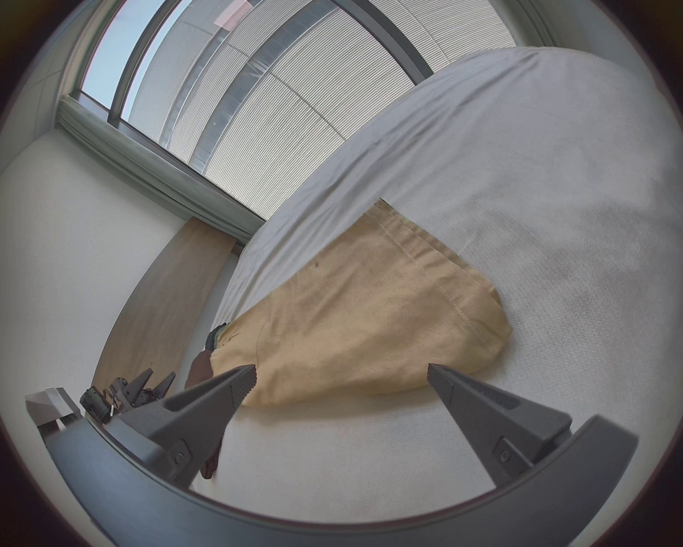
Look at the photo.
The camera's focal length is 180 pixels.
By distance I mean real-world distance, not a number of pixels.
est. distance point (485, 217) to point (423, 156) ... 19 centimetres
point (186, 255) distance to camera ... 96 centimetres
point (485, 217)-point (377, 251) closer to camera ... point (485, 217)
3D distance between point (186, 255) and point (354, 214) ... 119 centimetres
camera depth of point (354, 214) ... 32 centimetres
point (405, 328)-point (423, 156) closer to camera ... point (405, 328)
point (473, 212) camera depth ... 15 centimetres
